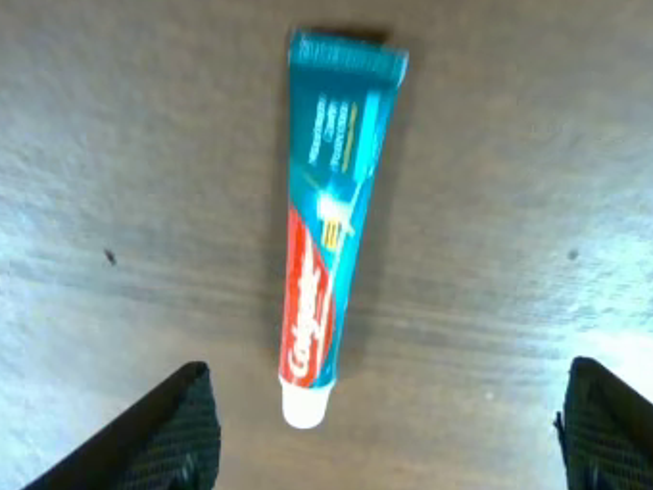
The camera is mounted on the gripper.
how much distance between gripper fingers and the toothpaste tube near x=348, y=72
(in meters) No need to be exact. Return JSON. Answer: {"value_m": 0.11}
